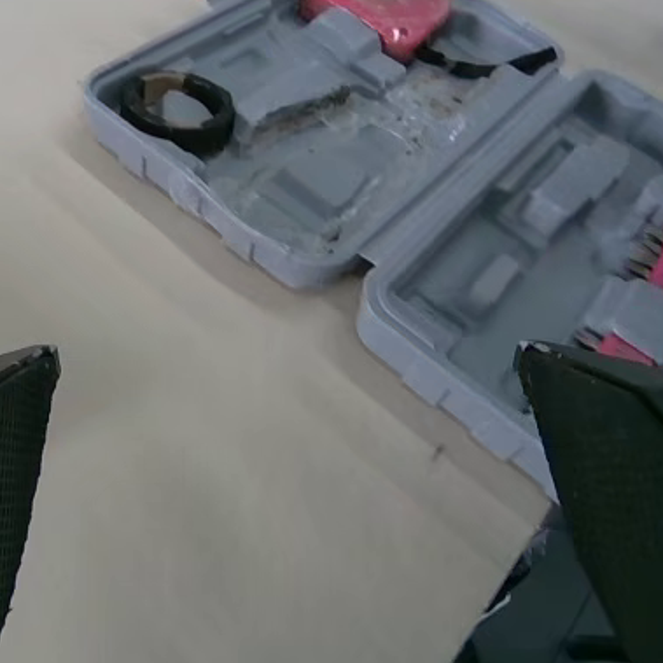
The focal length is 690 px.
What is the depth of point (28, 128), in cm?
26.8
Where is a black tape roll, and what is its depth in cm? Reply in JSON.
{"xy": [205, 139], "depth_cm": 25.4}
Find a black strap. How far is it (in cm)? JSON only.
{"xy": [527, 63], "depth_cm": 31.2}
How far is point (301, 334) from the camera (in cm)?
22.7
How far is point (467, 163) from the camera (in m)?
0.265
